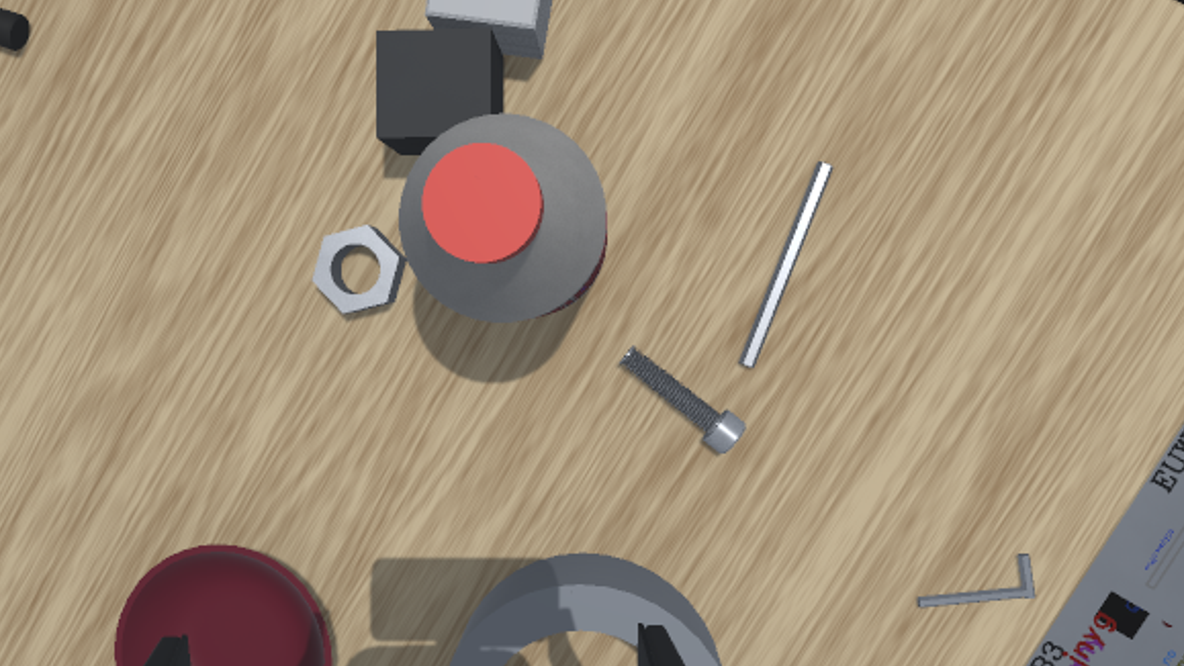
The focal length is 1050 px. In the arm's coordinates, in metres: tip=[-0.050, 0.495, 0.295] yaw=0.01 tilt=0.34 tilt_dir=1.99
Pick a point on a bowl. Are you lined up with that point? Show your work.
Bowl: pixel (234, 648)
Where the gripper would land: (523, 457)
Gap right in the picture ≈ -0.125 m
Gap up in the picture ≈ -0.080 m
Picture right, in the arm's axes = (cos(yaw), sin(yaw)) = (cos(0.01), sin(0.01)) = (1.000, 0.010)
Picture up, in the arm's axes = (-sin(yaw), cos(yaw)) = (-0.010, 1.000)
Move = gap right * picture right + gap up * picture up = -0.125 * (1.000, 0.010) + (-0.080) * (-0.010, 1.000) = (-0.124, -0.081) m
Goal = tip + move = (-0.050, 0.495) + (-0.124, -0.081) = (-0.174, 0.414) m
Length of the move = sqrt((-0.124)^2 + (-0.081)^2) = 0.148 m
Lined up (within 0.02 m)? 0.148 >= 0.02, so no
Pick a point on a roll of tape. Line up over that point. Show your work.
Roll of tape: pixel (559, 607)
Where the gripper would land: (523, 457)
Gap right in the picture ≈ 0.016 m
Gap up in the picture ≈ -0.048 m
Picture right, in the arm's axes = (cos(yaw), sin(yaw)) = (cos(0.01), sin(0.01)) = (1.000, 0.010)
Picture up, in the arm's axes = (-sin(yaw), cos(yaw)) = (-0.010, 1.000)
Move = gap right * picture right + gap up * picture up = 0.016 * (1.000, 0.010) + (-0.048) * (-0.010, 1.000) = (0.016, -0.048) m
Goal = tip + move = (-0.050, 0.495) + (0.016, -0.048) = (-0.034, 0.447) m
Length of the move = sqrt(0.016^2 + (-0.048)^2) = 0.051 m
Lined up already (within 0.02 m)? 0.051 >= 0.02, so no
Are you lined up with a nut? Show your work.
Nut: pixel (336, 256)
Where the gripper would land: (523, 457)
Gap right in the picture ≈ -0.073 m
Gap up in the picture ≈ 0.085 m
Picture right, in the arm's axes = (cos(yaw), sin(yaw)) = (cos(0.01), sin(0.01)) = (1.000, 0.010)
Picture up, in the arm's axes = (-sin(yaw), cos(yaw)) = (-0.010, 1.000)
Move = gap right * picture right + gap up * picture up = -0.073 * (1.000, 0.010) + 0.085 * (-0.010, 1.000) = (-0.074, 0.084) m
Goal = tip + move = (-0.050, 0.495) + (-0.074, 0.084) = (-0.124, 0.579) m
Length of the move = sqrt((-0.074)^2 + 0.084^2) = 0.112 m
Lined up (within 0.02 m)? 0.112 >= 0.02, so no
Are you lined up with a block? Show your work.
Block: pixel (434, 82)
Where the gripper would land: (523, 457)
Gap right in the picture ≈ -0.026 m
Gap up in the picture ≈ 0.145 m
Picture right, in the arm's axes = (cos(yaw), sin(yaw)) = (cos(0.01), sin(0.01)) = (1.000, 0.010)
Picture up, in the arm's axes = (-sin(yaw), cos(yaw)) = (-0.010, 1.000)
Move = gap right * picture right + gap up * picture up = -0.026 * (1.000, 0.010) + 0.145 * (-0.010, 1.000) = (-0.027, 0.145) m
Goal = tip + move = (-0.050, 0.495) + (-0.027, 0.145) = (-0.077, 0.640) m
Length of the move = sqrt((-0.027)^2 + 0.145^2) = 0.147 m
Lined up (within 0.02 m)? 0.147 >= 0.02, so no
